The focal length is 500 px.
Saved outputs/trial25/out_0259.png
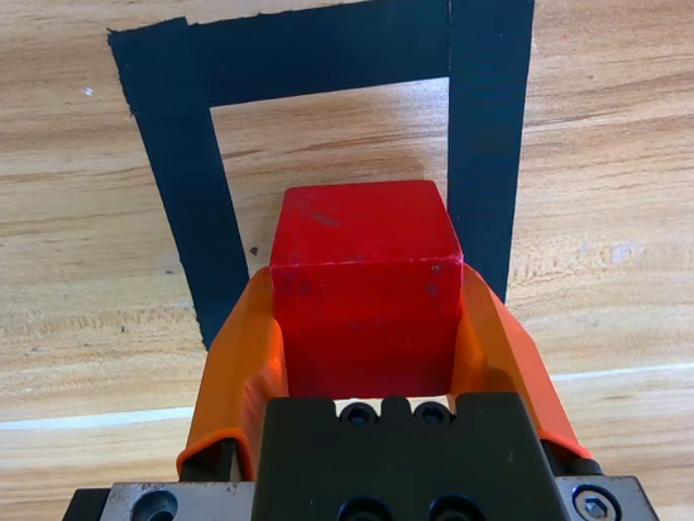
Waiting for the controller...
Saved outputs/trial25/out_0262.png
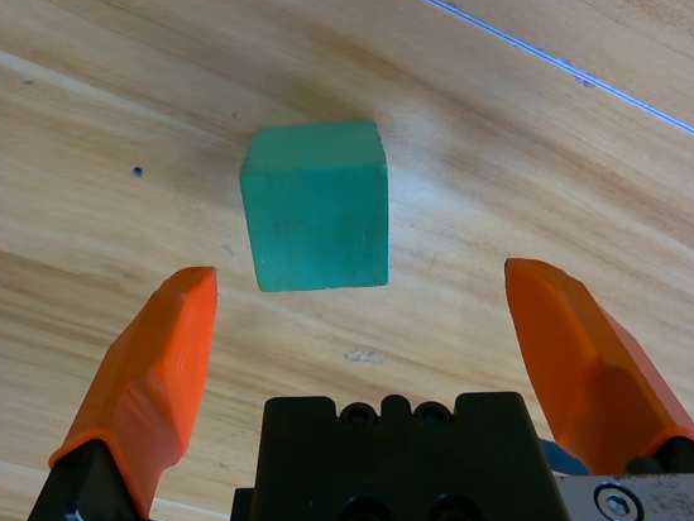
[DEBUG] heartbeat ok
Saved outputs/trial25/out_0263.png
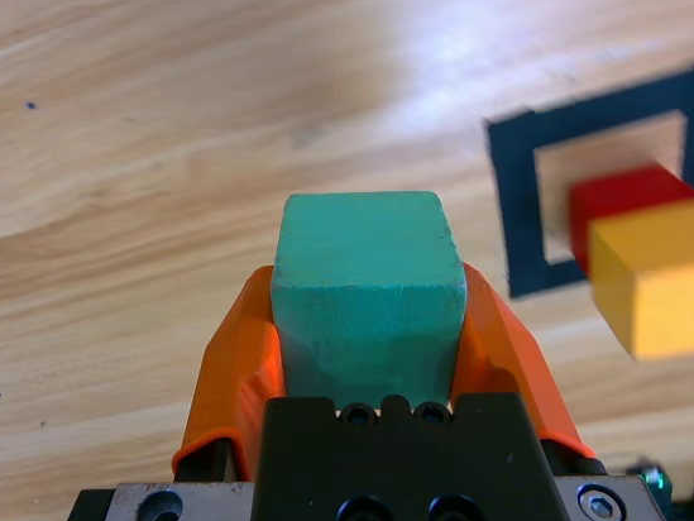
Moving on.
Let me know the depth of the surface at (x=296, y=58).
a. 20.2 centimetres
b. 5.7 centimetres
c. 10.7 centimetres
a
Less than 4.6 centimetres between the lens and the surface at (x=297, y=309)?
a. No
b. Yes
a
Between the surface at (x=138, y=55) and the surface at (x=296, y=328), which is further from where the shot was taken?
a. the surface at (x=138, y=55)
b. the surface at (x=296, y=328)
a
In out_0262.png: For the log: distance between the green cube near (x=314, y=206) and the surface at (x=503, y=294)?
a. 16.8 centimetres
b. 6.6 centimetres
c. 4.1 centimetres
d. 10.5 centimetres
d
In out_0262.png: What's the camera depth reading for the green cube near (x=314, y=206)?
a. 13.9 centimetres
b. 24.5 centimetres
a
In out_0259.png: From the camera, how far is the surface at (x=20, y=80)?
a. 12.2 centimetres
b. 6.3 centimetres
a
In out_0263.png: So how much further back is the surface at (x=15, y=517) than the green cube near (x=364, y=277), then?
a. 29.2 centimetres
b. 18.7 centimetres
a
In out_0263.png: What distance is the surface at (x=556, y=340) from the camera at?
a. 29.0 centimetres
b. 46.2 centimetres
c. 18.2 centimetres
a
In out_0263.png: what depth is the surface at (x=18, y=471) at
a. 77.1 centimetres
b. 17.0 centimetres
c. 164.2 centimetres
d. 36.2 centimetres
d
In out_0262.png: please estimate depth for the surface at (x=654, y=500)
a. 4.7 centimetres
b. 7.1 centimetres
b
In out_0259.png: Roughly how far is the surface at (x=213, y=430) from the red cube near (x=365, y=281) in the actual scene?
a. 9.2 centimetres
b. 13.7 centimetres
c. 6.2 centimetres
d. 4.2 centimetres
d
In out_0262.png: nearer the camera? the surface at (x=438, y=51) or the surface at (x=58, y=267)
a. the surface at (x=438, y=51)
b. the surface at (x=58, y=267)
a
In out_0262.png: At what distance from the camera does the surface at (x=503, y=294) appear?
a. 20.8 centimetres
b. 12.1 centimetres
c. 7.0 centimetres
a
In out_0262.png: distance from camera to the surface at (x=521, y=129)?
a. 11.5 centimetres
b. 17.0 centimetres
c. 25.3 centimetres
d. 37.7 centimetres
b
